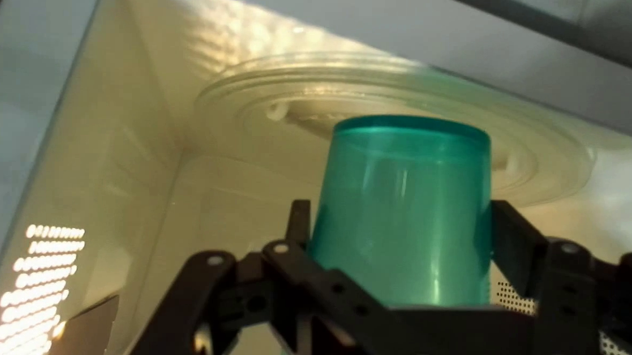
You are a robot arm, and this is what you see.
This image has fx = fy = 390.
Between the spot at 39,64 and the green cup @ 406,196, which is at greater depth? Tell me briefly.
Farther: the green cup @ 406,196
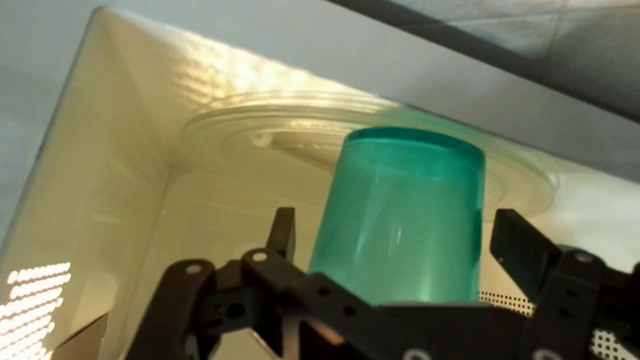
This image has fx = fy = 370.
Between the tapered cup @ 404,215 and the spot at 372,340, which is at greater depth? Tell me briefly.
Farther: the tapered cup @ 404,215
